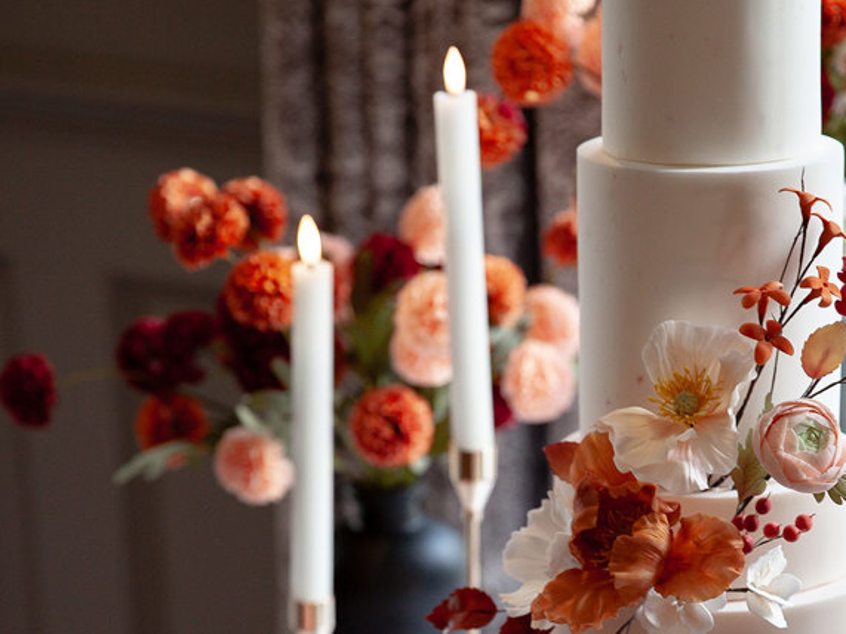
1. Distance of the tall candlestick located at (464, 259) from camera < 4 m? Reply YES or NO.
YES
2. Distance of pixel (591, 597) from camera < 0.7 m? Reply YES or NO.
NO
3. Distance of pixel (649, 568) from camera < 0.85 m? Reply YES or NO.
NO
